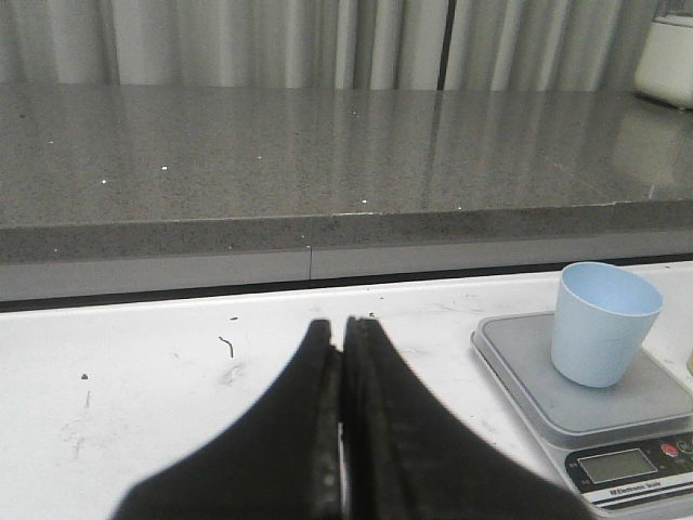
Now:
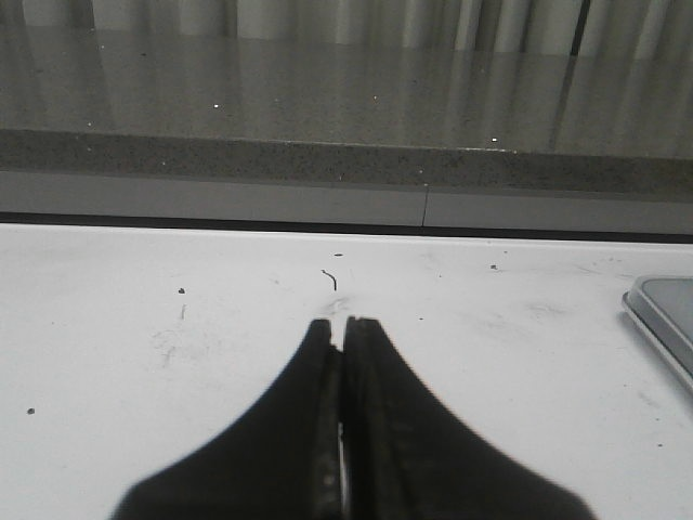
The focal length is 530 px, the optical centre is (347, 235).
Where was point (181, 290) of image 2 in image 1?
[84, 376]
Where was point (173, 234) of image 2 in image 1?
[71, 314]
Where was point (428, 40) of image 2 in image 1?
[310, 80]
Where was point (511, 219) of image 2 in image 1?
[385, 267]
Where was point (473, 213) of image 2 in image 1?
[353, 266]
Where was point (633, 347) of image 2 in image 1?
[480, 378]
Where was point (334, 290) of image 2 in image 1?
[230, 357]
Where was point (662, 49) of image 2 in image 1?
[514, 81]
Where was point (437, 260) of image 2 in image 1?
[323, 313]
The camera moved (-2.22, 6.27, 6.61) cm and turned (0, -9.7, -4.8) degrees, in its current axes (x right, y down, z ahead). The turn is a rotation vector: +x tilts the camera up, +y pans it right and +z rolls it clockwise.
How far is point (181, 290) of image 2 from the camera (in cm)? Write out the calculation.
In image 1: (84, 376)
Lens distortion: small
With the camera's turn undone = (84, 376) rotated by (0, 9.7, 4.8) degrees = (178, 349)
Shift in y = 349 - 290 = 59 px
Pixels from centre = 349 - 235 = 114 px
Depth = (focal length * move down - pixels from centre * move ahead) / shift = (530 * 6.27 - 114 * 6.61) / 59 = (3323.1 - 753.54) / 59 = 2569.56 / 59 = 43.6 cm
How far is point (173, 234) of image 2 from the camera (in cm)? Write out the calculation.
In image 1: (71, 314)
Lens distortion: small
With the camera's turn undone = (71, 314) rotated by (0, 9.7, 4.8) degrees = (172, 290)
Shift in y = 290 - 234 = 56 px
Pixels from centre = 290 - 235 = 55 px
Depth = (focal length * move down - pixels from centre * move ahead) / shift = (530 * 6.27 - 55 * 6.61) / 56 = (3323.1 - 363.55) / 56 = 2959.55 / 56 = 52.8 cm
